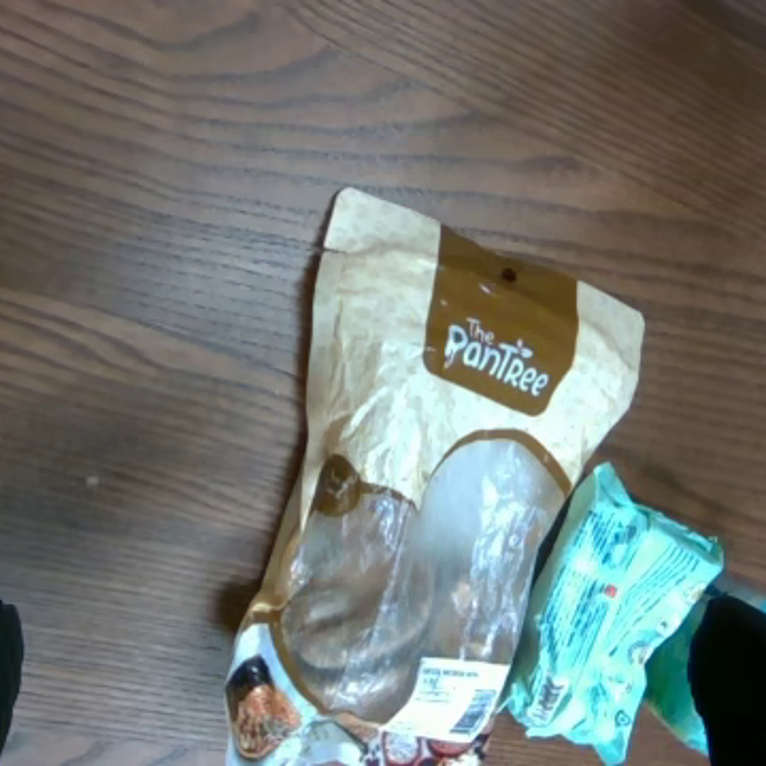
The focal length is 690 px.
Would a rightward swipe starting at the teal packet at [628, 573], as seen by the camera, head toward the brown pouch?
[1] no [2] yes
[1]
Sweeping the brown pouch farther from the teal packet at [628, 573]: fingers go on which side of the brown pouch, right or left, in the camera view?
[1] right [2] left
[1]
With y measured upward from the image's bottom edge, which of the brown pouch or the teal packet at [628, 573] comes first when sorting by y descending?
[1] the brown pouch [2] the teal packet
[1]
